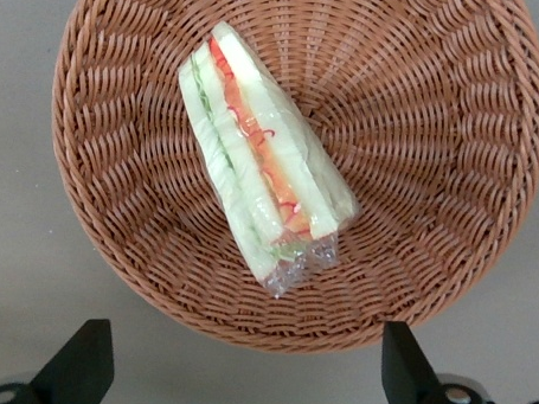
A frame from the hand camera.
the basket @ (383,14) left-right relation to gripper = right
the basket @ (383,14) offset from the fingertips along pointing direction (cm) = 14.6
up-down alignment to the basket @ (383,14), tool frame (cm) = 13.3 up
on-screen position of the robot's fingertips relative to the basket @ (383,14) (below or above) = below
